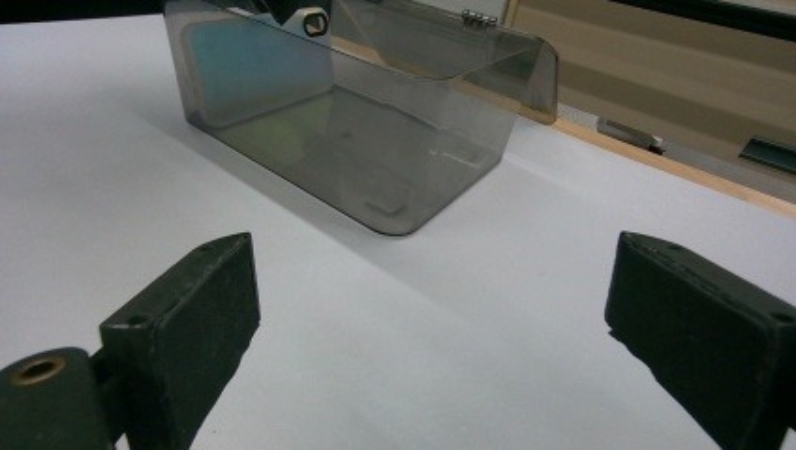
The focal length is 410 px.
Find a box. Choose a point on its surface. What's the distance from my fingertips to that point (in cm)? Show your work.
Where the fingertips would meet: pixel (429, 248), depth ≈ 11.2 cm
Box: pixel (367, 96), depth ≈ 20.5 cm
Forward = object depth - fingertip depth = 20.5 - 11.2 = 9.3 cm
Right of the fingertips ≈ -2.4 cm
Down from the fingertips ≈ -7.1 cm
Straight-line distance = √(forward² + right² + down²) = √(9.3² + (-2.4)² + (-7.1)²) = 11.9 cm
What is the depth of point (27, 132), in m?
0.287
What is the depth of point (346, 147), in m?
0.230
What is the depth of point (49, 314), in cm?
17.8
